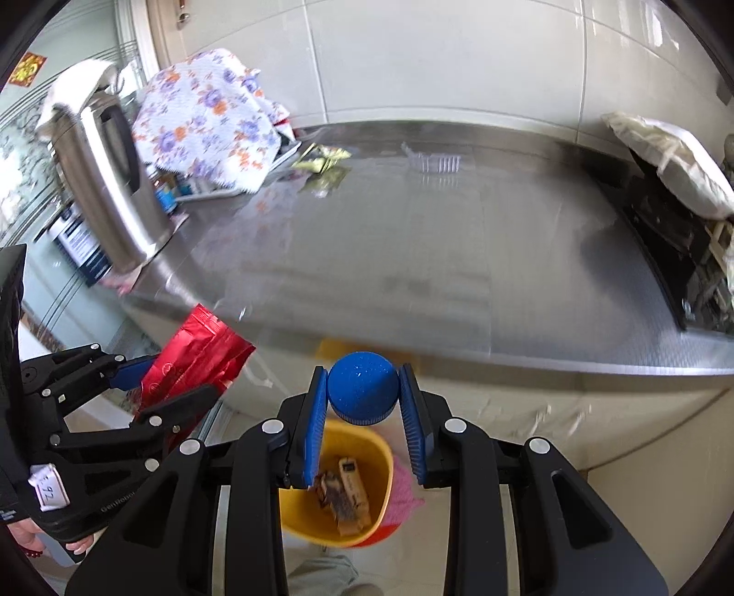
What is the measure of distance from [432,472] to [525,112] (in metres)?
0.652

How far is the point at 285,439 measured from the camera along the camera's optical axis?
7.3 centimetres

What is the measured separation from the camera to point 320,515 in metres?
0.481

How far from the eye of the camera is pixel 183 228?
42.3 centimetres

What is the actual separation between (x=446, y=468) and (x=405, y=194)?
371mm

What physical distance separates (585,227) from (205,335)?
451mm

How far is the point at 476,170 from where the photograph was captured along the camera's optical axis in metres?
0.422

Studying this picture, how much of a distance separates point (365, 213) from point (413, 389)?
11.56 inches

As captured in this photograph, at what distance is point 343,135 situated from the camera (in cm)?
58.1

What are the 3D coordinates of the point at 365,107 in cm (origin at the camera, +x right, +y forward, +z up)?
(-0.2, 52.3, 43.5)

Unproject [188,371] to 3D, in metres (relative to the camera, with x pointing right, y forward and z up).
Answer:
(-0.113, 0.150, -0.044)

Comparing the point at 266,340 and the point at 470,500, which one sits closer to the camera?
the point at 470,500

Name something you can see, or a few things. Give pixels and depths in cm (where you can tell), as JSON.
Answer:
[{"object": "yellow bin", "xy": [381, 463]}, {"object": "black stove", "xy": [670, 229]}, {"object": "blue bottle cap", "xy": [363, 388], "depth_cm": 11.3}, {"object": "floral cloth", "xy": [207, 119], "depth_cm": 42.6}, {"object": "white bag", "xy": [675, 161]}, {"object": "steel kettle", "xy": [110, 184]}]

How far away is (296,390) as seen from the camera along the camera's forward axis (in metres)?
0.452

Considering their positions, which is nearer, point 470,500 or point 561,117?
point 470,500

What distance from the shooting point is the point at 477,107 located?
17.90 inches

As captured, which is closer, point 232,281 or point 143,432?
point 143,432

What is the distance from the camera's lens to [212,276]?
0.313 meters
